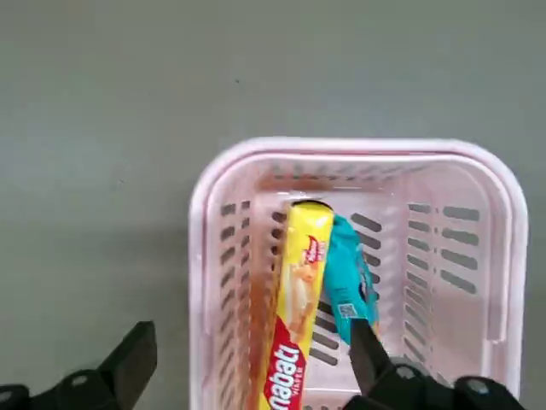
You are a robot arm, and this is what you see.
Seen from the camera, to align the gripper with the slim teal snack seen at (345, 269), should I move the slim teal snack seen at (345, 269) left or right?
left
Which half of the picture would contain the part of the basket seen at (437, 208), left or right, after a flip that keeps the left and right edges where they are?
right
